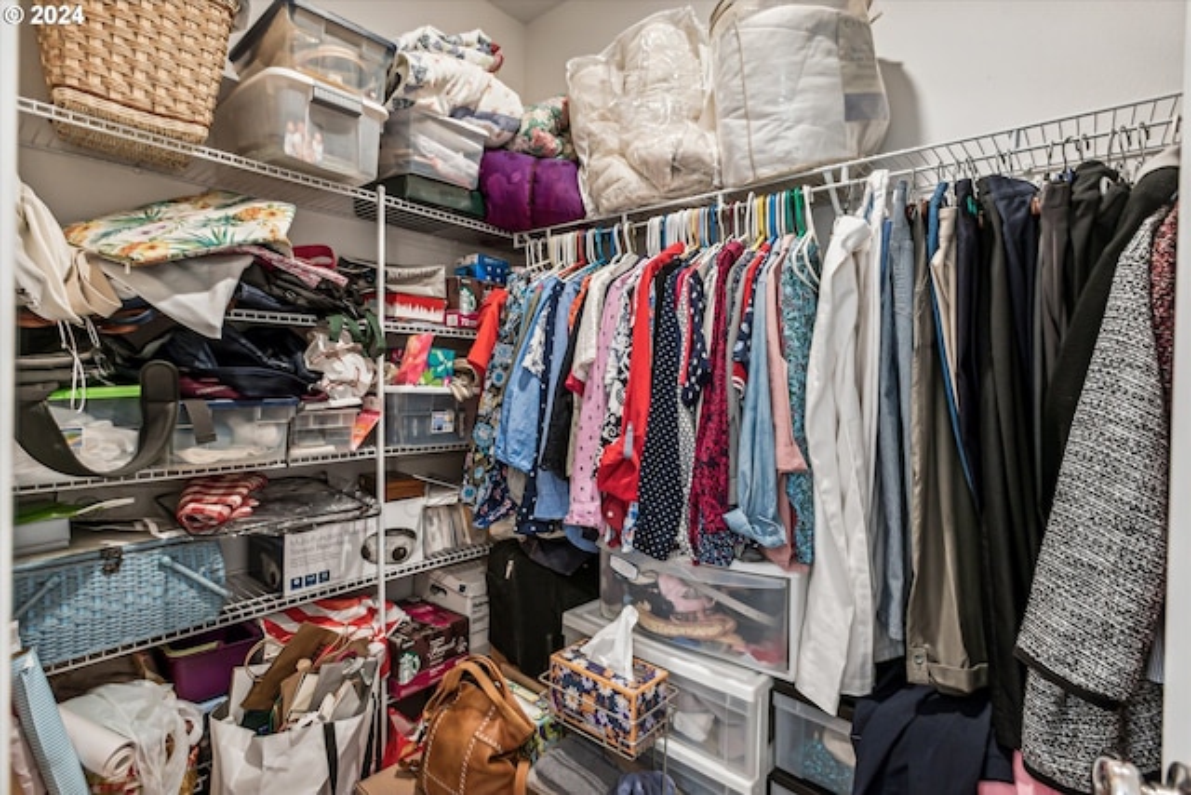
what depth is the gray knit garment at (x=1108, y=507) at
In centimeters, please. 90.7 centimetres
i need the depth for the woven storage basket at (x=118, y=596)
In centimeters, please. 132.6 centimetres
